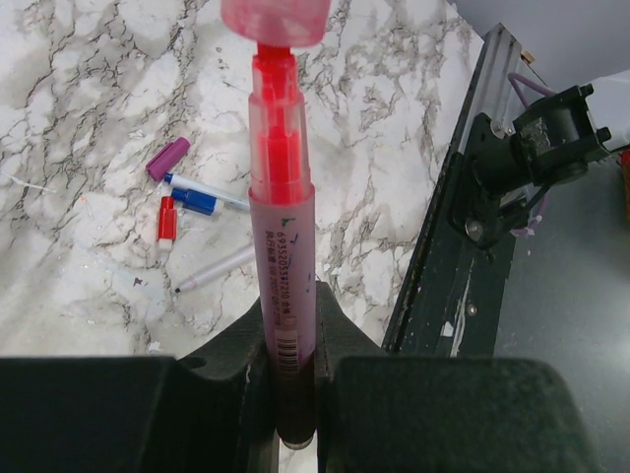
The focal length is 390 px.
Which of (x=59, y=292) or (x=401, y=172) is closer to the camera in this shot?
(x=59, y=292)

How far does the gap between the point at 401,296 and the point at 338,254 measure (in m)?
0.08

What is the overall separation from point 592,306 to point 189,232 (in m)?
0.57

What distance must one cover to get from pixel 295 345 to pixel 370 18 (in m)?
0.51

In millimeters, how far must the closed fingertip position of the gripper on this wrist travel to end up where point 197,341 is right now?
164

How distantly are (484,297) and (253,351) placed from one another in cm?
42.3

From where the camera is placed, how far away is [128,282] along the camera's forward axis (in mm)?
268

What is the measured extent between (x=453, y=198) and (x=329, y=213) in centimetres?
18.1

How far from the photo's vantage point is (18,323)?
232mm

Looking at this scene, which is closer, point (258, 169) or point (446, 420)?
point (446, 420)

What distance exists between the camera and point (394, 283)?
0.39 metres

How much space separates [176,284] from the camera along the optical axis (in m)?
0.28

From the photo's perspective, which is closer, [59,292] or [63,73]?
[59,292]

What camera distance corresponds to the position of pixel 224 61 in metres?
0.35

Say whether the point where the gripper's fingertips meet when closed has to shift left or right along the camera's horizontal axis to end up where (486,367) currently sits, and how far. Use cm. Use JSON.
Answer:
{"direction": "right", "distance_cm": 2.1}

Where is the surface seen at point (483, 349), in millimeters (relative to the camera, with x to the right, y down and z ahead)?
(183, 119, 425)

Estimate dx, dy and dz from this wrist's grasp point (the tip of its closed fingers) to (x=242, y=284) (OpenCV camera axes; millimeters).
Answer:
(-54, 16, 160)

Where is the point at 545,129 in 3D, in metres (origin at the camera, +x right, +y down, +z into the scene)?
(0.233, -0.114, 0.391)

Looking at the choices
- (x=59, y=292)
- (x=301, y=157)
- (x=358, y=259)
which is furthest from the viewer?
(x=358, y=259)

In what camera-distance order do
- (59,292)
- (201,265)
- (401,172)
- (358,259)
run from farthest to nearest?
(401,172) → (358,259) → (201,265) → (59,292)

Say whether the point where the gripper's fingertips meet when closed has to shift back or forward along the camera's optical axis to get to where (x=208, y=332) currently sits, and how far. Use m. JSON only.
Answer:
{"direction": "forward", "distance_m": 0.138}

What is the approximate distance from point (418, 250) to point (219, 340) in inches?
13.99

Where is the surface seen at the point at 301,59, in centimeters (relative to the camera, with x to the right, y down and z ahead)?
(-1.7, -19.0, 40.3)

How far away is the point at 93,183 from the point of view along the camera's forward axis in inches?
10.74

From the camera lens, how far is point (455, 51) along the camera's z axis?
0.56 metres

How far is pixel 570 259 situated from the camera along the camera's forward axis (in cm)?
56.0

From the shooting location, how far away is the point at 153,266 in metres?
0.28
